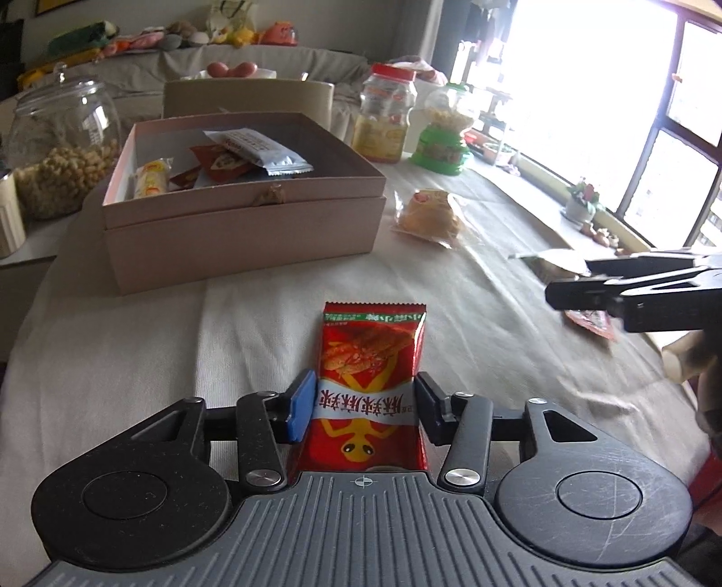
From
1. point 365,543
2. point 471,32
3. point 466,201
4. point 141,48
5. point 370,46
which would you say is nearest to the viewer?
point 365,543

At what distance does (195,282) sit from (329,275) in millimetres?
95

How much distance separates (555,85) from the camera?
222.7 cm

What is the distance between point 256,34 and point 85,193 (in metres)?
1.730

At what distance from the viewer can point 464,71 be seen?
2.857 metres

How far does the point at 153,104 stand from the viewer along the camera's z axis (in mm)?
1154

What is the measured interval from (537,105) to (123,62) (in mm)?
3315

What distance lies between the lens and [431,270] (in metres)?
0.272

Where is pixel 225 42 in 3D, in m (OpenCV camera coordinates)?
(-0.789, -1.477, 1.408)

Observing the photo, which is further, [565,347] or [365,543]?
[565,347]

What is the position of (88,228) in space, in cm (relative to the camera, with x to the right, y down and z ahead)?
(-25.0, -6.4, 22.8)

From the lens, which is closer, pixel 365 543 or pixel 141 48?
pixel 365 543

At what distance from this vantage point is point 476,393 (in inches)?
7.26

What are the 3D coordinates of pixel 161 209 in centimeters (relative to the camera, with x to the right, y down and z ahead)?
(-11.6, -5.2, 16.6)

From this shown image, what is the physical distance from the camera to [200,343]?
172 millimetres

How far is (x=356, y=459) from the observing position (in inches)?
4.76

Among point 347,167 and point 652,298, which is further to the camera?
point 347,167

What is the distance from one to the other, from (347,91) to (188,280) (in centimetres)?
168.1

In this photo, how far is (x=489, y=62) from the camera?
2549mm

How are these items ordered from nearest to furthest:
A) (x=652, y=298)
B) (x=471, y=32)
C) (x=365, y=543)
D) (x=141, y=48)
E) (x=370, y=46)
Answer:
(x=365, y=543) < (x=652, y=298) < (x=141, y=48) < (x=370, y=46) < (x=471, y=32)

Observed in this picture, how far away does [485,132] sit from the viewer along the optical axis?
3.206 m

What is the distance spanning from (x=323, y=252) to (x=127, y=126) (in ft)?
4.760
